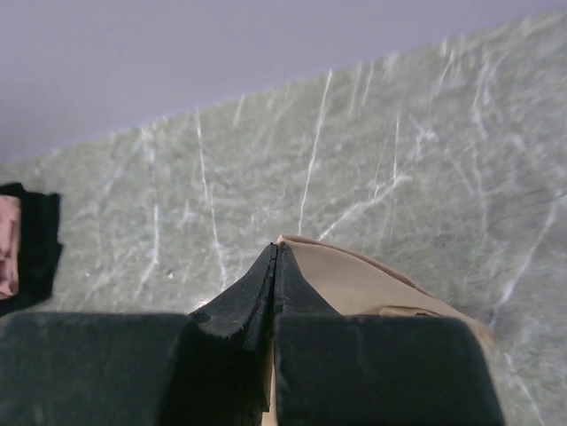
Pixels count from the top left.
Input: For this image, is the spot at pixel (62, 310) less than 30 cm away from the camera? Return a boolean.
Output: false
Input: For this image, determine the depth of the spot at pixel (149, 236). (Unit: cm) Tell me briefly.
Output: In camera coordinates, the spot at pixel (149, 236) has a depth of 56.8 cm.
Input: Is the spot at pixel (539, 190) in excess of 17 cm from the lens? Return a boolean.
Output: true
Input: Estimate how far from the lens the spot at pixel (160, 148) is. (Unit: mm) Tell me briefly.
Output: Seen from the camera, the spot at pixel (160, 148) lies at a depth of 615 mm.
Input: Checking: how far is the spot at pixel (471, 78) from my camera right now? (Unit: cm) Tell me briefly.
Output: The z-distance from the camera to the spot at pixel (471, 78) is 45.0 cm.
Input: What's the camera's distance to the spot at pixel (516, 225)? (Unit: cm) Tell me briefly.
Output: The spot at pixel (516, 225) lies at roughly 38.4 cm from the camera.
